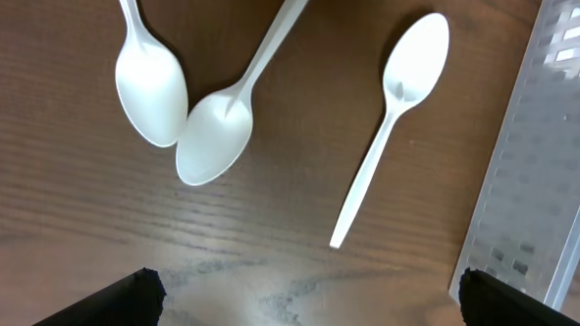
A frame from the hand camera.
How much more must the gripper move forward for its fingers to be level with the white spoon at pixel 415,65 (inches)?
5.9 in.
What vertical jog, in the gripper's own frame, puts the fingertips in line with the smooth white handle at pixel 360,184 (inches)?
1.4 in down.
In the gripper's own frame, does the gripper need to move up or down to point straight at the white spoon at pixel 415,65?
Up.
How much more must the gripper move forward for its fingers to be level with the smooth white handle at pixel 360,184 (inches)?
5.1 in.
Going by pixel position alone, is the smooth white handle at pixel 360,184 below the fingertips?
No.
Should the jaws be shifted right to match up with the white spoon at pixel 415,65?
Yes.
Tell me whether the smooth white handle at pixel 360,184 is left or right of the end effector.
Right.
